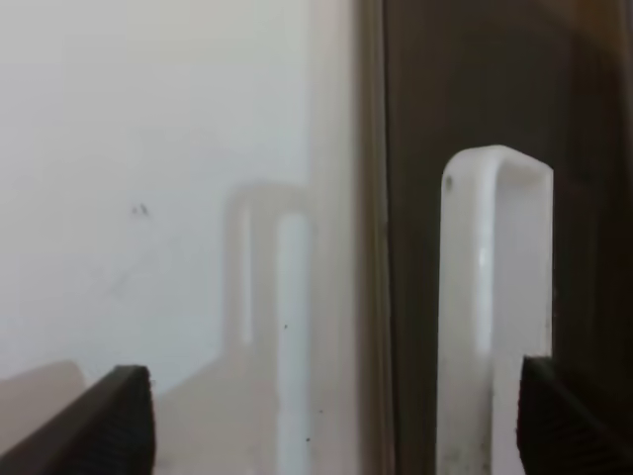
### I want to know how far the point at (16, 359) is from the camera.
120 mm

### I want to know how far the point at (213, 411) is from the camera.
151 mm

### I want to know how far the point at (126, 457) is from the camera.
106 mm

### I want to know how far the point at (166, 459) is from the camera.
141 mm

